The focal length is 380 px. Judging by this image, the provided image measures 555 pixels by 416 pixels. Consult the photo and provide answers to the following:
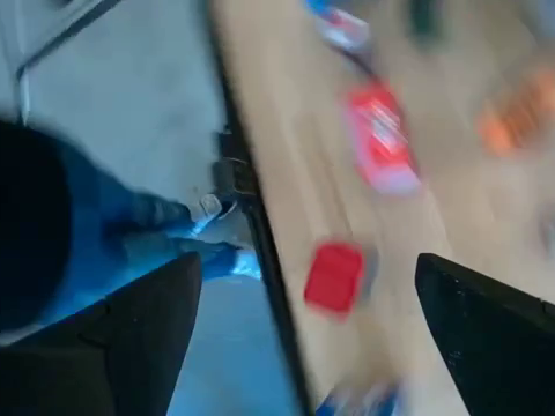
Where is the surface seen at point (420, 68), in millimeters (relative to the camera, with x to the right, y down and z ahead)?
(153, -149, 399)

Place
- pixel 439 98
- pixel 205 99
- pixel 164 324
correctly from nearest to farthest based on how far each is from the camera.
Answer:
pixel 164 324
pixel 439 98
pixel 205 99

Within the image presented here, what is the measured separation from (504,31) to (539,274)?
0.778 feet

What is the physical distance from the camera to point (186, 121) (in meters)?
1.59

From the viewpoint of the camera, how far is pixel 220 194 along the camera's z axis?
0.43 metres

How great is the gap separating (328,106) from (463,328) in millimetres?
387

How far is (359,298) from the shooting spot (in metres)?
0.42

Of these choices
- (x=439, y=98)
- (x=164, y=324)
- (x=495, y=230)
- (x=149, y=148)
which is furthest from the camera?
(x=149, y=148)

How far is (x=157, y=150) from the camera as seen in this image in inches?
65.13

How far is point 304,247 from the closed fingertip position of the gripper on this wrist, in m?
0.34

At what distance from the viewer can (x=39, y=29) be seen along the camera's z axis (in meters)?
2.06

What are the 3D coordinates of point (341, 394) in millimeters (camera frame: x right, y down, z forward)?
(70, 203, 408)

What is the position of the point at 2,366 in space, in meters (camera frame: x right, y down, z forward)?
(-0.029, 0.017, 0.040)

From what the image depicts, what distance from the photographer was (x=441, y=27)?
1.217ft

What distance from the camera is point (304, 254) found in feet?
1.47

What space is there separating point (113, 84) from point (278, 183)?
1.64m

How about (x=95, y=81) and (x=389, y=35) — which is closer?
(x=389, y=35)

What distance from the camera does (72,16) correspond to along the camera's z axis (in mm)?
1941

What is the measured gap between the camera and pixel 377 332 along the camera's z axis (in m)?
0.41

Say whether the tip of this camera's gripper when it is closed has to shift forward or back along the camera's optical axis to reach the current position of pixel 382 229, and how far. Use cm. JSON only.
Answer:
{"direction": "forward", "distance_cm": 30.0}

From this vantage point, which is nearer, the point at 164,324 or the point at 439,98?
the point at 164,324

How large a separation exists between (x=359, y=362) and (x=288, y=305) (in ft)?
0.33

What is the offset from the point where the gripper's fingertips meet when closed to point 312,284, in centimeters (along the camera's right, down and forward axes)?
(2.3, 5.4, 24.4)

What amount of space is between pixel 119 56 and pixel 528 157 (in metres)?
1.87

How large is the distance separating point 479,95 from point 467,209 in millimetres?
115

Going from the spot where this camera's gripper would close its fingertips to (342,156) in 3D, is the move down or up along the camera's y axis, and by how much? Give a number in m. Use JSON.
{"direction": "up", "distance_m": 0.077}

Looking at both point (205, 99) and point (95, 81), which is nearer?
point (205, 99)
